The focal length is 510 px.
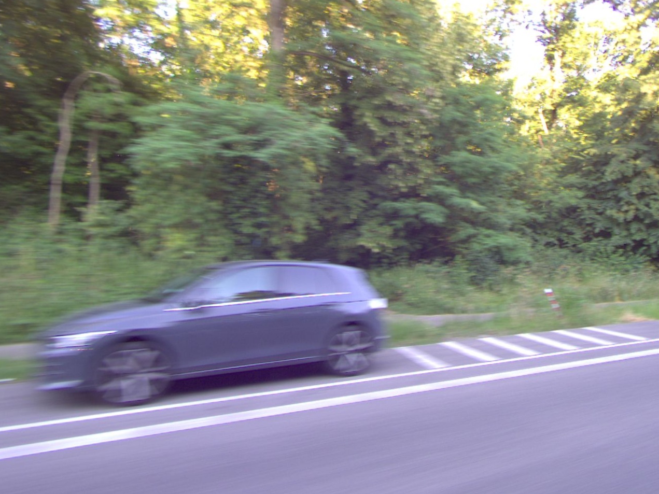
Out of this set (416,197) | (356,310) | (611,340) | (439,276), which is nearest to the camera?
(356,310)

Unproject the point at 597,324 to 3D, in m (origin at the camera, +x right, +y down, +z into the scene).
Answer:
(5.64, 1.56, 10.54)

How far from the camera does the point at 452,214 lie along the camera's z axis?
22073 millimetres

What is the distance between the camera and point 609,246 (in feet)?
77.5

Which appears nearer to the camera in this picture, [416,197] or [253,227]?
[253,227]

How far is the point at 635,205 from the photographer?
73.1 ft

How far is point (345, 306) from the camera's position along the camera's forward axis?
6559 millimetres

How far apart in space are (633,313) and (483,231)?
20.1 ft

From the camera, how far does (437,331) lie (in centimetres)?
1002

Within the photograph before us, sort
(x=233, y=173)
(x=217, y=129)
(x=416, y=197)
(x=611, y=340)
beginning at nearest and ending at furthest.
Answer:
(x=611, y=340)
(x=217, y=129)
(x=233, y=173)
(x=416, y=197)

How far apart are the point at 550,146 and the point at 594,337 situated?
17.4m

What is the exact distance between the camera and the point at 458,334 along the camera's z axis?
9.53 m

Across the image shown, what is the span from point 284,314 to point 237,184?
9168 mm

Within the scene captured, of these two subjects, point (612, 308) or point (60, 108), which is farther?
point (60, 108)

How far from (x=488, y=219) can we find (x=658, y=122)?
9387 millimetres

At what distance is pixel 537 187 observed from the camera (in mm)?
24819

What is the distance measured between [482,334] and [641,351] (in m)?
2.62

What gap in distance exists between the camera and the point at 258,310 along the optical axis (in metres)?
5.90

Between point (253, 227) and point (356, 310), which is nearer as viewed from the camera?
point (356, 310)

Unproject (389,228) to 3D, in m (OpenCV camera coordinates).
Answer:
(2.13, -0.63, 18.14)

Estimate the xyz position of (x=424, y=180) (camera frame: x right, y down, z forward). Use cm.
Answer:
(335, -225, 1784)

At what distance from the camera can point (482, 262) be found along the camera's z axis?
684 inches

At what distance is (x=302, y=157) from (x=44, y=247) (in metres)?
7.15
